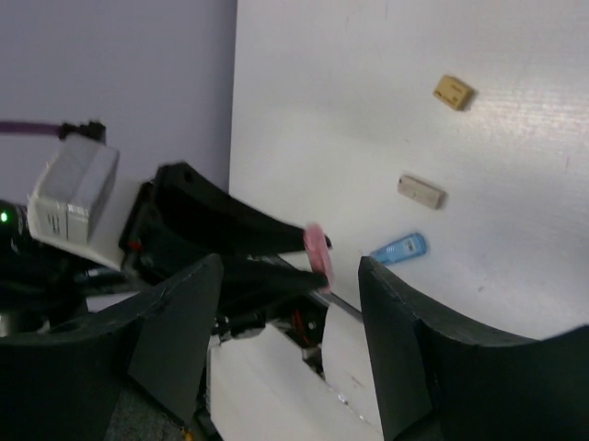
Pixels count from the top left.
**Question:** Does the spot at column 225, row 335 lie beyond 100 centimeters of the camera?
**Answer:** No

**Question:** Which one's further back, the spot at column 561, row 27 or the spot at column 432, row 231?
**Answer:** spot at column 432, row 231

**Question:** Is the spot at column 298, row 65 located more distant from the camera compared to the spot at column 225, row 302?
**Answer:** Yes

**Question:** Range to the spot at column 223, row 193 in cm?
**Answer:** 25.0

